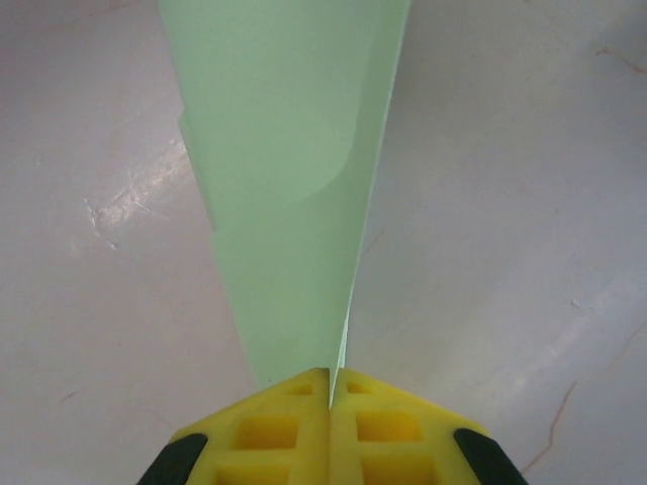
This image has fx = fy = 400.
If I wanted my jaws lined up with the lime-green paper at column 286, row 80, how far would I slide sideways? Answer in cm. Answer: Estimate: 1.3 cm left.
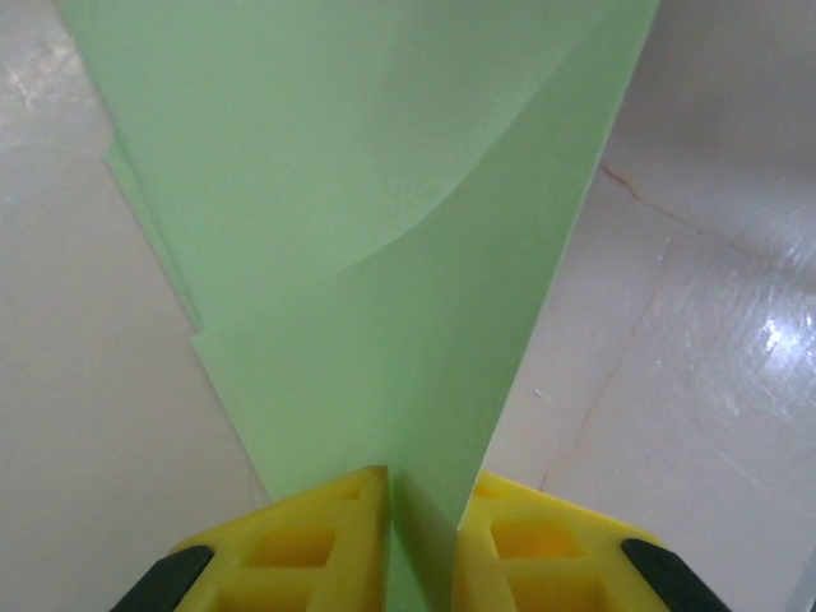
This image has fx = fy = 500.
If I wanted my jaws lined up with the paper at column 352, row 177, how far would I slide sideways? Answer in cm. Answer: Estimate: 1.3 cm left.
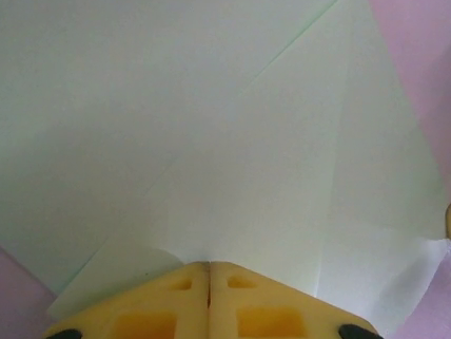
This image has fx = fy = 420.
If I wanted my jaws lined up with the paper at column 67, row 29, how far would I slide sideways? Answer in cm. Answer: Estimate: 2.5 cm left.
